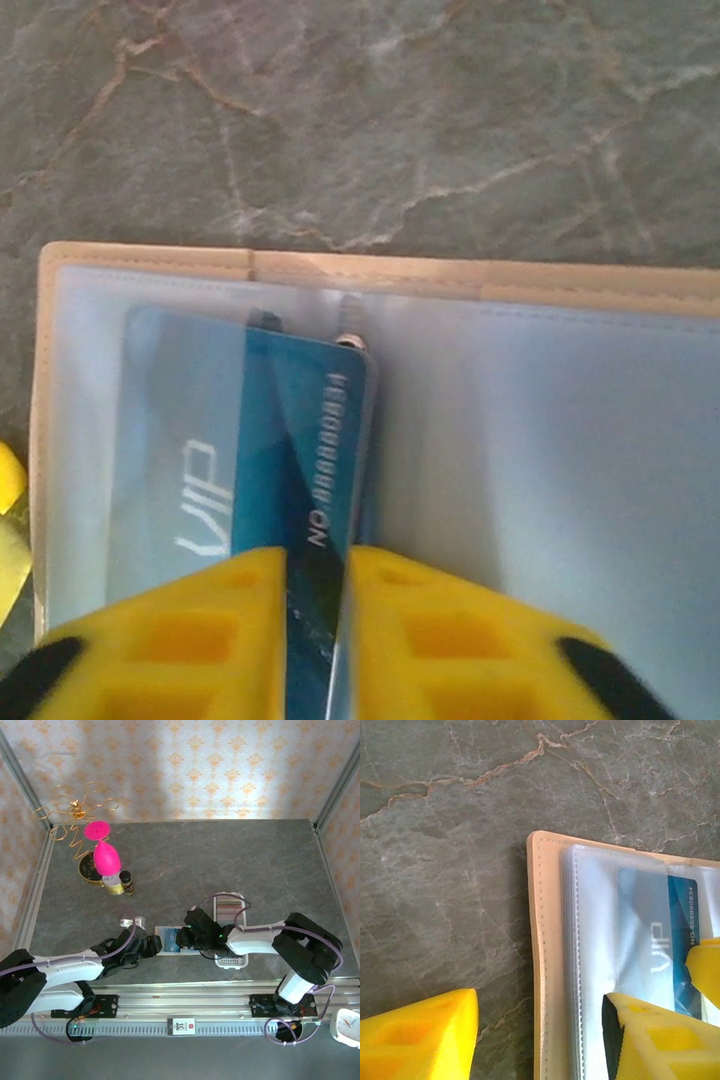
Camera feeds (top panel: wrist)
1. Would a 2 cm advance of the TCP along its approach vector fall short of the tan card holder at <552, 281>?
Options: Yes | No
No
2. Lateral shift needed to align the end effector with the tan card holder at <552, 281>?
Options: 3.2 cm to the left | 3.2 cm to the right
3.2 cm to the right
